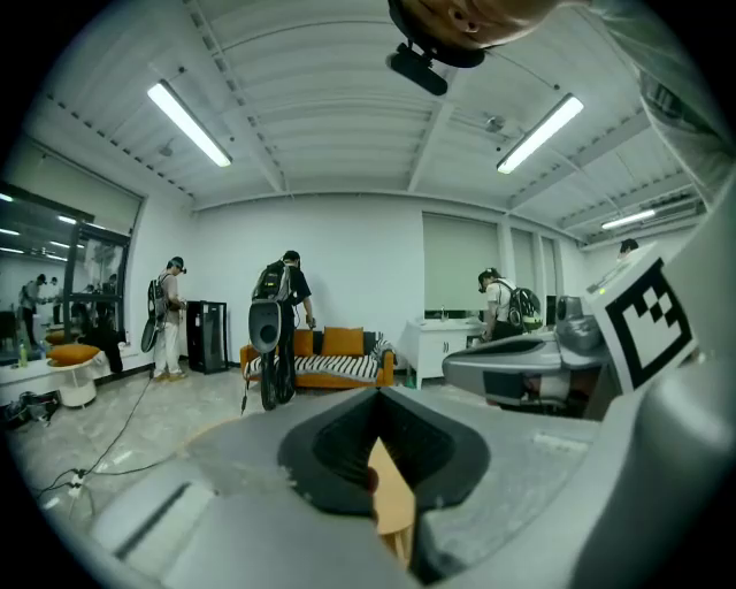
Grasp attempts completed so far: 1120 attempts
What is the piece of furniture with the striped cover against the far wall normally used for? It is normally used for sitting or lounging on.
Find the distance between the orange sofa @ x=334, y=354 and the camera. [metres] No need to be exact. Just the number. 2.1
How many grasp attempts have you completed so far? You have completed 1120 grasp attempts so far.
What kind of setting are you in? An indoor room with white walls
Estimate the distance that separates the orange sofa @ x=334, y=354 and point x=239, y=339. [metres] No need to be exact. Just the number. 1.6
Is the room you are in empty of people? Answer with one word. No
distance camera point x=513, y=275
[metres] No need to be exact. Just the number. 2.5
